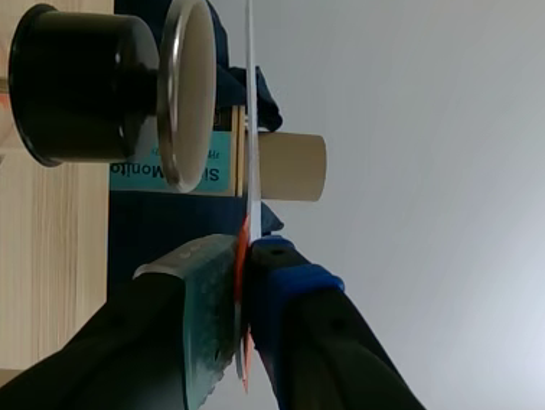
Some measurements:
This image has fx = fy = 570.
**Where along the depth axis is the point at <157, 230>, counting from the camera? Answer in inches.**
about 22.1 inches

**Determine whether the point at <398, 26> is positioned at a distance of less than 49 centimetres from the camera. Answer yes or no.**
no

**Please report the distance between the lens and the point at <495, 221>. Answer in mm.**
about 1253 millimetres

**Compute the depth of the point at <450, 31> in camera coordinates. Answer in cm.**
about 97.4 centimetres

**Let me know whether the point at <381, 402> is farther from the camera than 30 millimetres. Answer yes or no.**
yes

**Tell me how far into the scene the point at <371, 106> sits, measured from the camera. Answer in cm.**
about 108.1 centimetres

